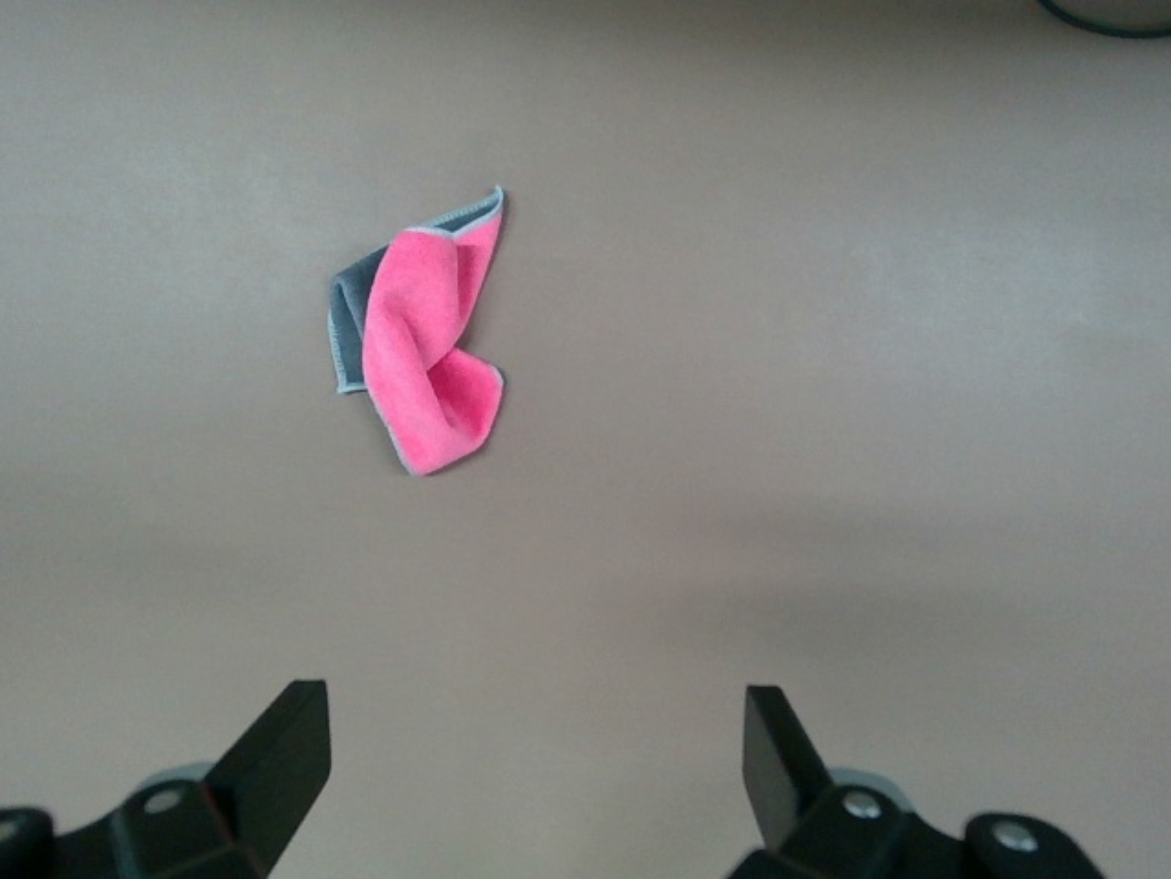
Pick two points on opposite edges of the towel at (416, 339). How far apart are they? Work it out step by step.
True size ≈ 19.0 cm
Edge pixels: (415, 473), (417, 226)
Apparent size = √((417 − 415)² + (473 − 226)²) = 247 px
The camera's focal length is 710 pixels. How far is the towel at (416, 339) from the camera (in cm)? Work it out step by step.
Distance = focal length × true size / apparent size = 710 × 19.0 / 247 = 54.6 cm
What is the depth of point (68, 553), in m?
0.577
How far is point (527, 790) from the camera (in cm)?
62.8
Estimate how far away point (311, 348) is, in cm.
56.1
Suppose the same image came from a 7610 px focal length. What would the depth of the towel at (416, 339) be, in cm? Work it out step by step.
Distance = focal length × true size / apparent size = 7610 × 19.0 / 247 = 585.4 cm
